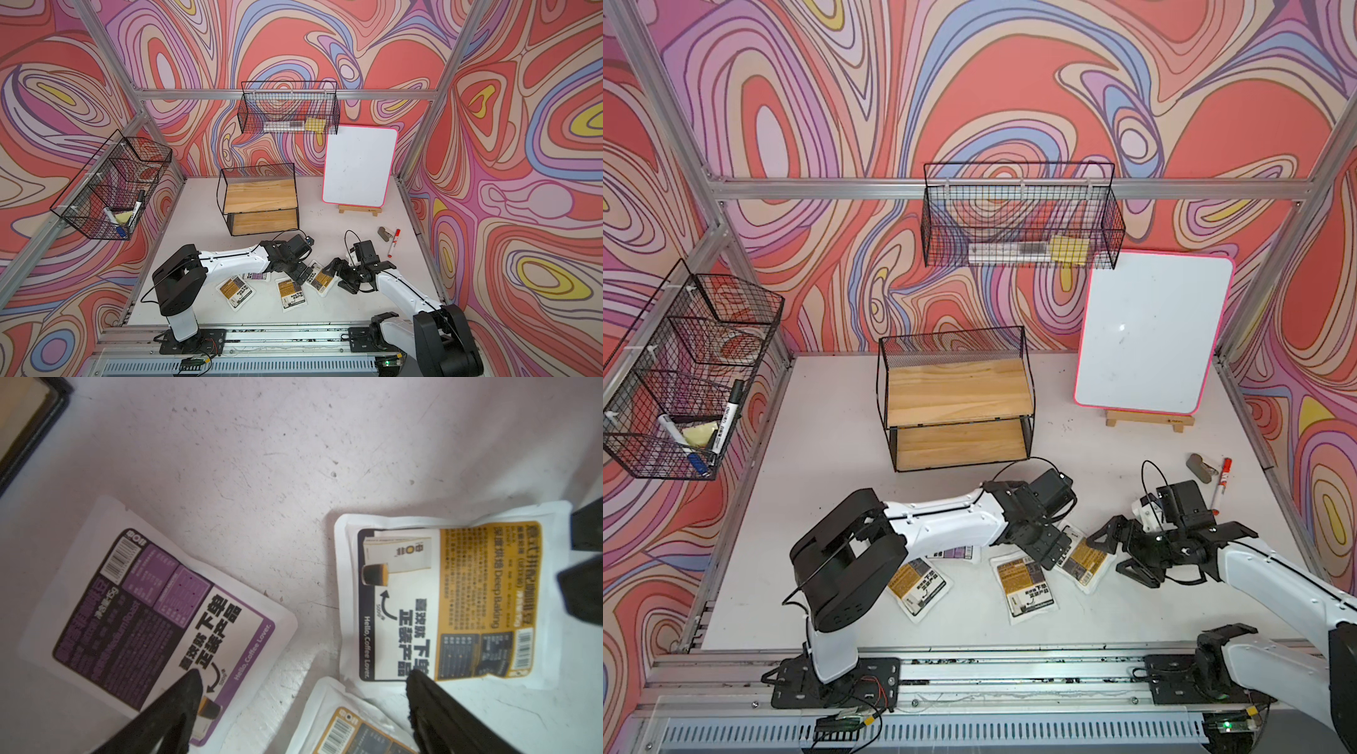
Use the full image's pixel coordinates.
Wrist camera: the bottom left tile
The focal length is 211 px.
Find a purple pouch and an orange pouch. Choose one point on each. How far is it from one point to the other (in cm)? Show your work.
Purple pouch: at (156, 625), depth: about 11.3 cm
Orange pouch: at (447, 599), depth: about 10.9 cm
Offset across the image: about 15.4 cm
Depth offset = 11.3 - 10.9 = 0.4 cm
Total distance = sqrt(offset across the image^2 + depth offset^2) = sqrt(15.4^2 + 0.4^2) = 15.4 cm
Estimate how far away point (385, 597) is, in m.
0.113
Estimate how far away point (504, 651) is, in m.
0.111
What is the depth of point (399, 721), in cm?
12.7
